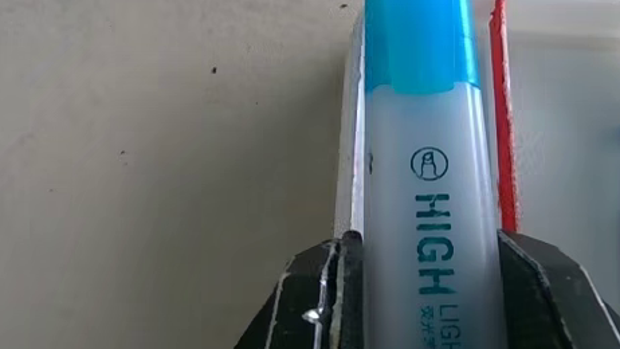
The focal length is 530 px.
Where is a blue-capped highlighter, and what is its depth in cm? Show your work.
Location: (422, 278)
Edge pixels: (365, 234), (498, 228)
Size in the image = √((498 - 365)² + (234 - 228)²) = 133 px
Actual size ≈ 2.3 cm
Distance = focal length × actual size / size in the image = 530 × 2.3 / 133 = 9.2 cm
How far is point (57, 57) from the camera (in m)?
0.14
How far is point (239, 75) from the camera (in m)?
0.14
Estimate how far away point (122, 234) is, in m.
0.12
